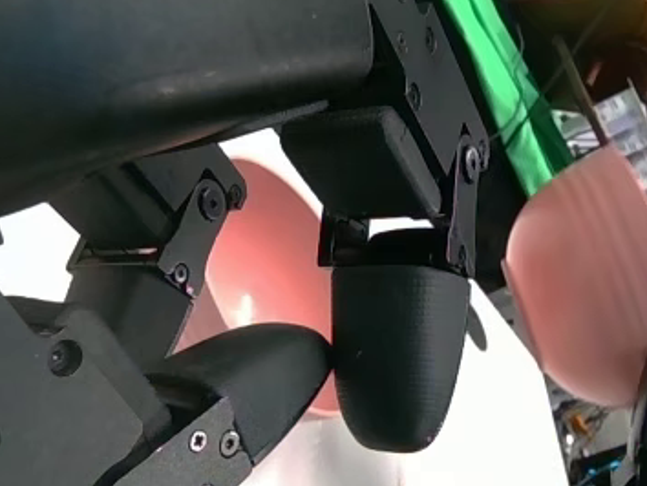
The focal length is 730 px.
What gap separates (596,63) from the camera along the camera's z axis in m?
1.17

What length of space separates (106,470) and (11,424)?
0.053 ft

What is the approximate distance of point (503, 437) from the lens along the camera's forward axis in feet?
2.09

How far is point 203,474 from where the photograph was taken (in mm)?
109

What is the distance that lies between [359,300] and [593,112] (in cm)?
99.5

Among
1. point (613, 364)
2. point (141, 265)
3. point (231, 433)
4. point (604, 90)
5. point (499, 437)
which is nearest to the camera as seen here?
point (231, 433)

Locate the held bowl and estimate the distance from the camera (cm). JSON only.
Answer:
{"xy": [596, 285], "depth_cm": 28.0}

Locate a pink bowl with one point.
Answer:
[275, 267]

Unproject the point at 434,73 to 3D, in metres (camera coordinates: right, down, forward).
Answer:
(0.020, -0.030, 0.128)

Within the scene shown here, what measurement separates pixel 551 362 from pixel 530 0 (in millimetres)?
1078

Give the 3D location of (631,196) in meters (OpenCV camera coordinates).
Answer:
(0.119, -0.018, 0.271)

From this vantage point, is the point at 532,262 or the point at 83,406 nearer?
the point at 83,406

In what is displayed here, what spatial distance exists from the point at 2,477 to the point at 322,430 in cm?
31.4

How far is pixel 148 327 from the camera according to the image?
132mm

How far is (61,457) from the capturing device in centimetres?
8.9

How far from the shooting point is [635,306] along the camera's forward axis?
0.27 meters

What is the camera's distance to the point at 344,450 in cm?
39.6

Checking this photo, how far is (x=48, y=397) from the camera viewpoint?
88 millimetres

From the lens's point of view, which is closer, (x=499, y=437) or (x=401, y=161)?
(x=401, y=161)
